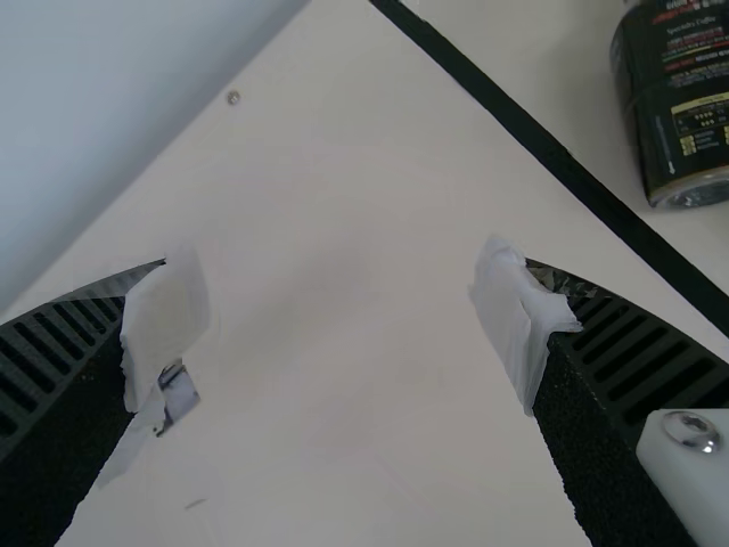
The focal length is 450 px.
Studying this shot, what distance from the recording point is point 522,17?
1.171ft

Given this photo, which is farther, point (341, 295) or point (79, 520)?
point (79, 520)

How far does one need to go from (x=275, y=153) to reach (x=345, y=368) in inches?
8.22

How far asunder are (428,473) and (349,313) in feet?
0.436

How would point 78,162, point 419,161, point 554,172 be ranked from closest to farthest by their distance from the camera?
point 554,172
point 419,161
point 78,162

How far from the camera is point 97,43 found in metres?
0.407

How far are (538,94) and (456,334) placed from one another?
0.639 ft

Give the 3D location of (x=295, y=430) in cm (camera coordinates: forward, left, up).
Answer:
(36.2, 5.7, -12.7)

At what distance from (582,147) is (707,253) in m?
0.108

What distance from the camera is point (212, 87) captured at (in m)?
0.494

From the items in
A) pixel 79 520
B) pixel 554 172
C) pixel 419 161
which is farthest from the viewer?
pixel 79 520

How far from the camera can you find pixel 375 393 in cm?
34.5

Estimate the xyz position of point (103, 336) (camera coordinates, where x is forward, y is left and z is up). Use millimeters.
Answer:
(81, 48, -12)

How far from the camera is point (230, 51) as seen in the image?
47.8cm

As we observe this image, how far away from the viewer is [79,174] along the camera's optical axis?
491mm

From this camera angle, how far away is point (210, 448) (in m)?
0.386

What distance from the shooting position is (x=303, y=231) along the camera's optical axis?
39.1 cm

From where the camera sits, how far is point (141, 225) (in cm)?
46.1

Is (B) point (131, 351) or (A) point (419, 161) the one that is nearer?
(B) point (131, 351)

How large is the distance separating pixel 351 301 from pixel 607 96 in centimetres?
24.6

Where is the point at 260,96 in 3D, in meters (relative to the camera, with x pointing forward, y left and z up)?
(0.437, 0.103, 0.173)

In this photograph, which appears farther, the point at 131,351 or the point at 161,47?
the point at 161,47

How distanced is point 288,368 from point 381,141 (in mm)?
206
